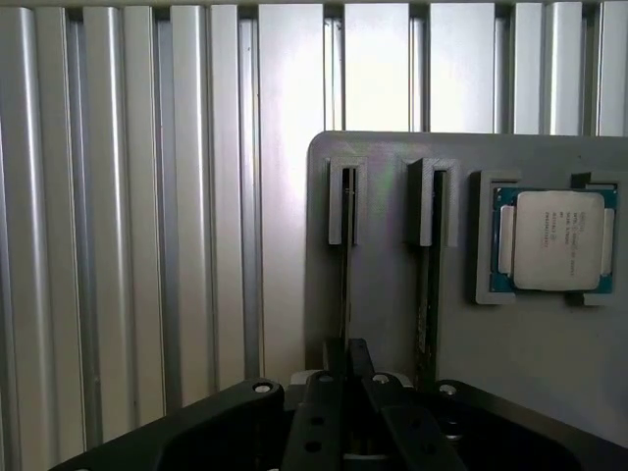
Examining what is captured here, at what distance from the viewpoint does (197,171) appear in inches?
7.12

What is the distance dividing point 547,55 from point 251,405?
0.198 metres

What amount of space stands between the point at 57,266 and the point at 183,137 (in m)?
0.086

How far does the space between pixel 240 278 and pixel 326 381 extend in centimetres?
8.7

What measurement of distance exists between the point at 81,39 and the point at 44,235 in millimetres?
95

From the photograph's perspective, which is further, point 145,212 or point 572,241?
point 145,212

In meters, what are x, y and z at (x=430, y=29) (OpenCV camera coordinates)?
(0.054, -0.098, 0.178)

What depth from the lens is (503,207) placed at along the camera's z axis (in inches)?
6.38

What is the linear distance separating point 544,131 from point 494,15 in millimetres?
59

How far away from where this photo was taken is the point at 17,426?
18.8 centimetres

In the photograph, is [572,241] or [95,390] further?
[95,390]

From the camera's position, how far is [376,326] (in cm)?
17.7

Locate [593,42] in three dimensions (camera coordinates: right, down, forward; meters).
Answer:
(0.132, -0.093, 0.180)

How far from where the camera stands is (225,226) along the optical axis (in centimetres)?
18.2

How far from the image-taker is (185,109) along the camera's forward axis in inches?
7.07

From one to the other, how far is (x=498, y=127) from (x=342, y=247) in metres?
0.095

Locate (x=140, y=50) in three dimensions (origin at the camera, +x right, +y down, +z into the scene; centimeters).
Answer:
(-8.0, -8.8, 17.8)

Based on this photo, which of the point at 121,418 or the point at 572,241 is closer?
the point at 572,241

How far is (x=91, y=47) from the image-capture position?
0.178 m

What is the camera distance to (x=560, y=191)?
0.161 meters

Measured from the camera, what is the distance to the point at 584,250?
16.2 centimetres
